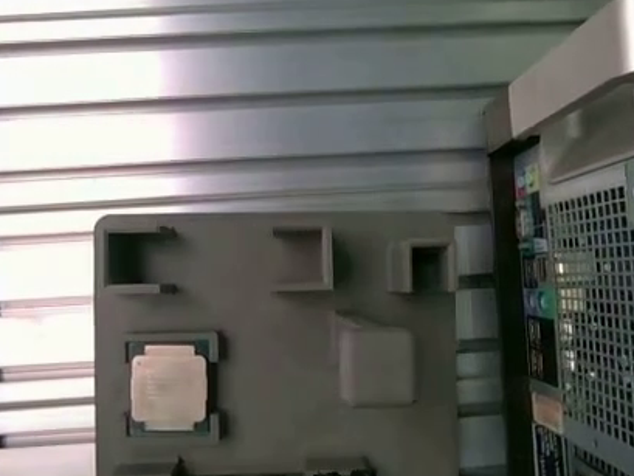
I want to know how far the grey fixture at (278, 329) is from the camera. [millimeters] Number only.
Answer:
369
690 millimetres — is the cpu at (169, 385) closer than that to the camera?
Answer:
yes
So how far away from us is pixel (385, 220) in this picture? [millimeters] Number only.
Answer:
378
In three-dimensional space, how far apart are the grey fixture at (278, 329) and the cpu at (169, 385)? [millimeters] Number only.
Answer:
71
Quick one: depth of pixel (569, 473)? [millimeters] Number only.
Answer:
361
